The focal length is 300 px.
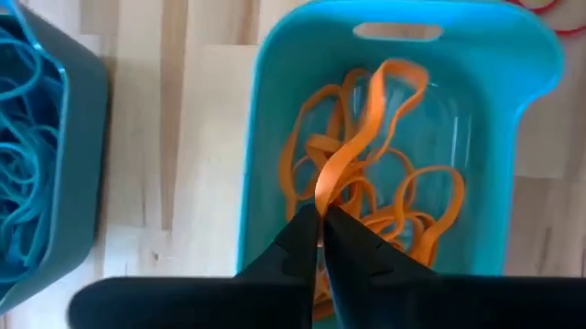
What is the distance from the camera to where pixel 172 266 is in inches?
6.95

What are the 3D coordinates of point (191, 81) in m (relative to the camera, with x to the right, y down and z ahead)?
(-0.060, -0.050, 0.173)

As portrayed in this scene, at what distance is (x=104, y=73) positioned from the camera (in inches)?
6.75

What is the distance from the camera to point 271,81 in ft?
0.380

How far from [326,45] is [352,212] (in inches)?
3.16

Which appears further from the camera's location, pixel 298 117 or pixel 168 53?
pixel 168 53

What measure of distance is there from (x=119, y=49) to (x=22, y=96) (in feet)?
0.183

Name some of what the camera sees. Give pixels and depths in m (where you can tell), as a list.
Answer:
- teal-green basket [275,111]: 0.127 m
- orange rubber band [357,147]

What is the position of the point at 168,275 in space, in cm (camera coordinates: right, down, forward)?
(-7.6, 6.5, 17.7)

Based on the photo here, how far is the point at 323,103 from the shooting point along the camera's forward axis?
15.3 cm

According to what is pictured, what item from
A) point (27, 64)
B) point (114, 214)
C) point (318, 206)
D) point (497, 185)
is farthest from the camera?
point (114, 214)

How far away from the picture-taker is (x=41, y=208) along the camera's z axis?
0.484 feet

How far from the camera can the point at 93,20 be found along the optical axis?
0.592 ft

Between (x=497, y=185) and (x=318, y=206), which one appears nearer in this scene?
(x=318, y=206)

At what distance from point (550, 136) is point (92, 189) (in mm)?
248

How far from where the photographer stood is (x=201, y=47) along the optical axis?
17.2cm

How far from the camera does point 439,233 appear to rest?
146 mm
